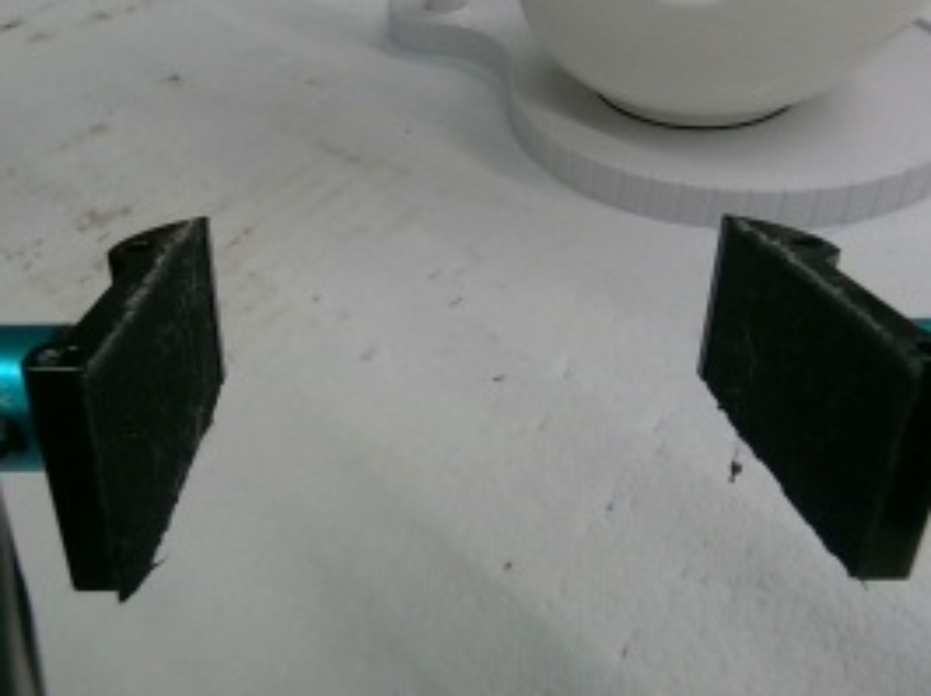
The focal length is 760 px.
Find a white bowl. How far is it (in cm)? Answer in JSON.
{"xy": [705, 61], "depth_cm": 22.3}
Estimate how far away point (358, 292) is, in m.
0.240
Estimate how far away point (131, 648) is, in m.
0.163
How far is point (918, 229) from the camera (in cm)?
22.9
